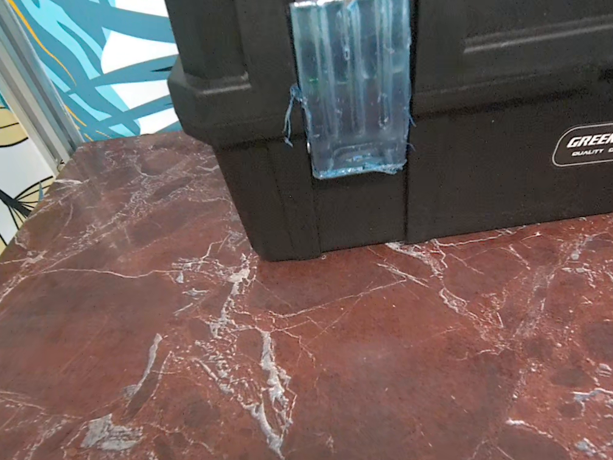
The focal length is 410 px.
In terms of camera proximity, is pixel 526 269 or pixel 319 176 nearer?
pixel 319 176

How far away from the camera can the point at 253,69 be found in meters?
0.176

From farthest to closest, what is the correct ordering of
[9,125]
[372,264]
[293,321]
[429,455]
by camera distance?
[9,125] > [372,264] > [293,321] > [429,455]

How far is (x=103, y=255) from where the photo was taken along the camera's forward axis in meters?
0.297

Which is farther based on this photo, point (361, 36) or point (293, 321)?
point (293, 321)

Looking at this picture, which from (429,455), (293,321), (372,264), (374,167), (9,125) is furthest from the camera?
(9,125)

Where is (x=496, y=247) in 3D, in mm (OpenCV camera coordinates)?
(116, 11, 245)

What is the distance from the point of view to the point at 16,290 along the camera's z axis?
28.3cm

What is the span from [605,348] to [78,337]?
0.942 ft

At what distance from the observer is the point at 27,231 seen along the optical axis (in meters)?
0.331

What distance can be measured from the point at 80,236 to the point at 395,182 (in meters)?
0.241

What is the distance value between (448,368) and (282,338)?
3.48 inches

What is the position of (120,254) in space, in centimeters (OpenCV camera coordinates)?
(-13.2, 1.8, 29.6)

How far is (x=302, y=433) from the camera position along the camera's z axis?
0.181 m

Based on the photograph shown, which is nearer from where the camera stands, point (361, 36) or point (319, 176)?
point (361, 36)

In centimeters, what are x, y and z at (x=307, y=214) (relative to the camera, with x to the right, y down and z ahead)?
(0.1, -0.7, 23.3)

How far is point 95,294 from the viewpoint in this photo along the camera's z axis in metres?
0.269

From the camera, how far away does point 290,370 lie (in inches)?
8.12

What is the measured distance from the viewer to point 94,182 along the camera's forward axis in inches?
14.57

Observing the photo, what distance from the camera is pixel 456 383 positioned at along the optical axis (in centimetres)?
18.6

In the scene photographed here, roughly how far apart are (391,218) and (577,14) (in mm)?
118

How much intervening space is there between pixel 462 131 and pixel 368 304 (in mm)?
97

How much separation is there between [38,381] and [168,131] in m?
0.295
